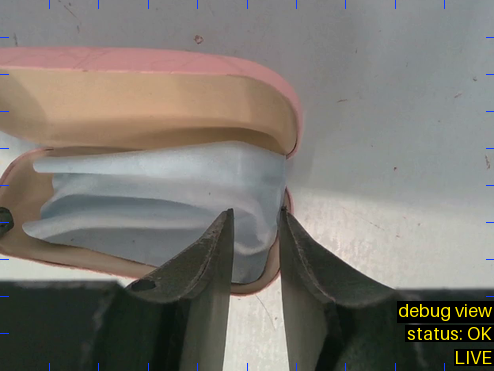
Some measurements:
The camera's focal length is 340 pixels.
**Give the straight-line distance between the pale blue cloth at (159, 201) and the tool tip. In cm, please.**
5.5 cm

